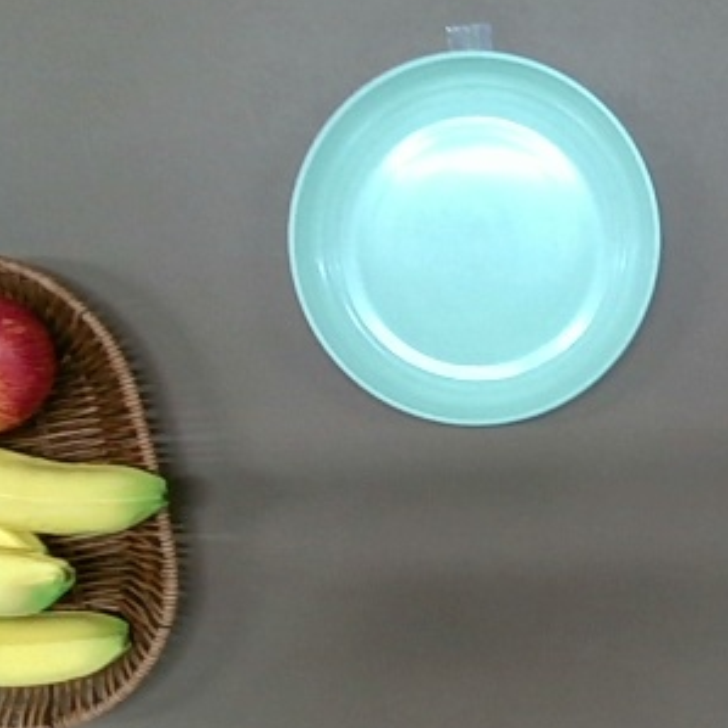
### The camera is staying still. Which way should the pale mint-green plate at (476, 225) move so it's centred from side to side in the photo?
left

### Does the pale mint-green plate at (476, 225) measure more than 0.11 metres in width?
yep

